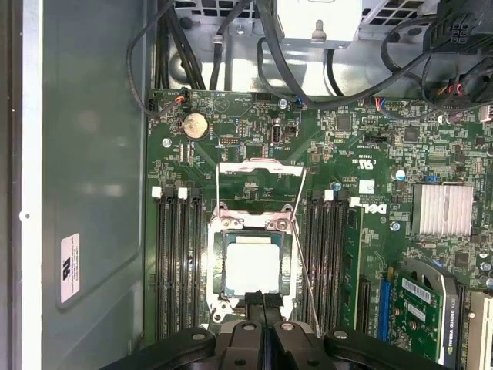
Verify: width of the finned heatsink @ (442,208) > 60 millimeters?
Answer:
no
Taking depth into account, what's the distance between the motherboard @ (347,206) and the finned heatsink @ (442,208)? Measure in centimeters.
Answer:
8.2 centimeters
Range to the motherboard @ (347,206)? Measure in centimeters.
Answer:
25.2 centimeters
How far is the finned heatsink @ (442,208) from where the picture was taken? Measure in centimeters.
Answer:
25.4 centimeters
